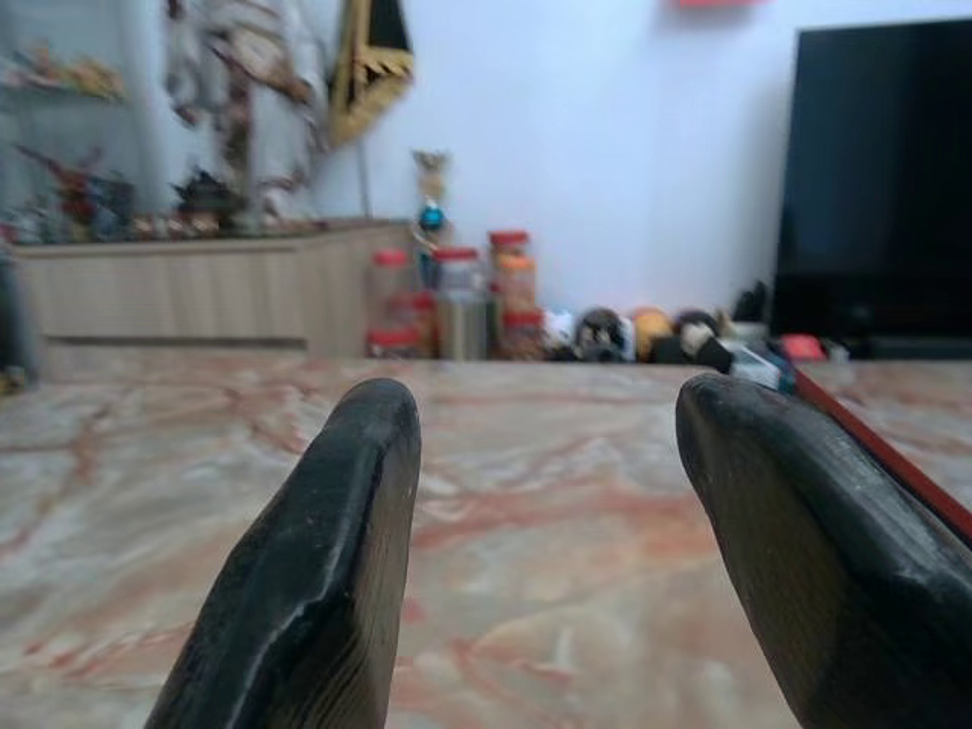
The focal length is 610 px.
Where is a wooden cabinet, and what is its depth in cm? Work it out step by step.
Pixel: (184, 280)
Edges: (31, 308), (364, 287)
Size in pixels = √((364 − 31)² + (308 − 287)²) = 334 px
True size ≈ 57.5 cm
Depth = focal length × true size / size in pixels = 610 × 57.5 / 334 = 105.0 cm
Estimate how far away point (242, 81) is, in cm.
118.0
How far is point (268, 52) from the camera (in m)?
1.176
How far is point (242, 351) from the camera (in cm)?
99.9
